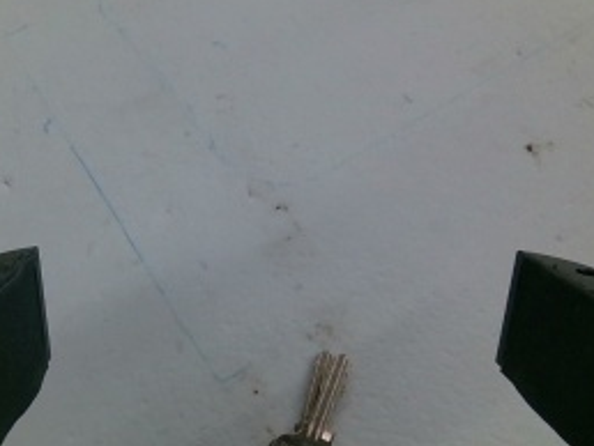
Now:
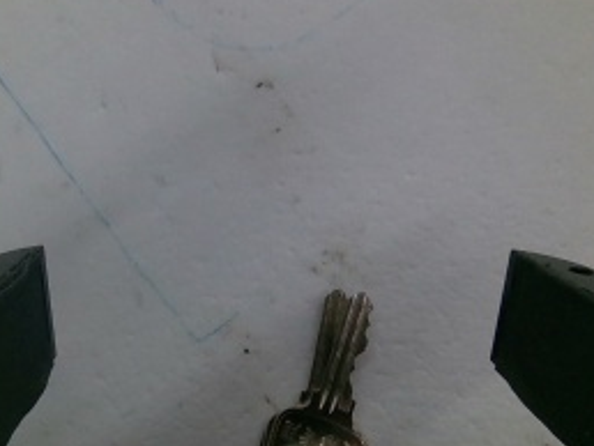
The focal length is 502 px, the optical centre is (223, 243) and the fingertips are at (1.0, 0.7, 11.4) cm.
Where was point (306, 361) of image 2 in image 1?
[300, 403]
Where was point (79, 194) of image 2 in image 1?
[144, 269]
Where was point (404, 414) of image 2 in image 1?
out of view
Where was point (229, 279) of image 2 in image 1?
[246, 338]
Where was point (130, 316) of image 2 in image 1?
[171, 358]
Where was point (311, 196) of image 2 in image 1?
[311, 285]
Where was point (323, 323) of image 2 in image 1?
[313, 375]
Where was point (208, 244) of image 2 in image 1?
[233, 313]
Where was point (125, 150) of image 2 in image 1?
[180, 243]
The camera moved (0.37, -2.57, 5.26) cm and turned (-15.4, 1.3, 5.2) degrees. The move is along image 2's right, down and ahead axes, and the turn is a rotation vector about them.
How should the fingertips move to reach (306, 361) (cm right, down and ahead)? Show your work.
Same point in image 1: (300, 403)
Lens distortion: small
Without the rotation = (300, 403) rotated by (15.4, -1.3, -5.2) degrees = (293, 256)
Disparity in y = 256 - 361 = -105 px
Pixels from centre = 256 - 243 = 13 px
Depth = (focal length * move down - pixels from centre * move ahead) / disparity = (502 * (-2.57) - 13 * 5.26) / (-105) = (-1290.14 - 68.38) / (-105) = -1358.52 / (-105) = 12.9 cm
Right of the camera = (x - centre x) * depth / focal length = (306 - 223) * 12.9 / 502 = 2.1 cm
Down from the camera = (y - centre y) * depth / focal length = (361 - 243) * 12.9 / 502 = 3.0 cm
Offset = (right, down, depth) - fingertips = (2.1, 3.0, 12.9) - (1.0, 0.7, 11.4) = (1.1, 2.3, 1.5) cm
If I closed now, would that point be between the fingertips? no
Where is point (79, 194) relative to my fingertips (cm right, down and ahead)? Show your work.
Same point in image 1: (144, 269)
Lens distortion: small
Without the rotation = (144, 269) rotated by (15.4, -1.3, -5.2) degrees = (127, 140)
Disparity in y = 140 - 194 = -54 px
Pixels from centre = 140 - 243 = -103 px
Depth = (focal length * move down - pixels from centre * move ahead) / disparity = (502 * (-2.57) - (-103) * 5.26) / (-54) = (-1290.14 - (-541.78)) / (-54) = -748.36 / (-54) = 13.9 cm
Right of the camera = (x - centre x) * depth / focal length = (79 - 223) * 13.9 / 502 = -4.0 cm
Down from the camera = (y - centre y) * depth / focal length = (194 - 243) * 13.9 / 502 = -1.4 cm
Offset = (right, down, depth) - fingertips = (-4.0, -1.4, 13.9) - (1.0, 0.7, 11.4) = (-5.0, -2.1, 2.5) cm
If I closed now, would that point be between the fingertips? no
